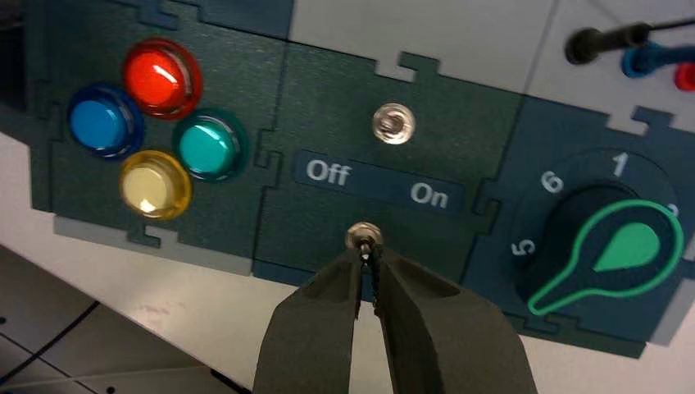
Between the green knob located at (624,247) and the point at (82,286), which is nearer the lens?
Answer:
the green knob located at (624,247)
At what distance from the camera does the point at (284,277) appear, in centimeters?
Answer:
about 16.9 centimeters
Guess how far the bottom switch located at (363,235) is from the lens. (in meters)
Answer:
about 0.159 meters
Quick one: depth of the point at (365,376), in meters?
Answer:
about 0.268 meters
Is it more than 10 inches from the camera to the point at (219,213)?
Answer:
nope
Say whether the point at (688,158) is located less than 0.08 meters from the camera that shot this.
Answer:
nope
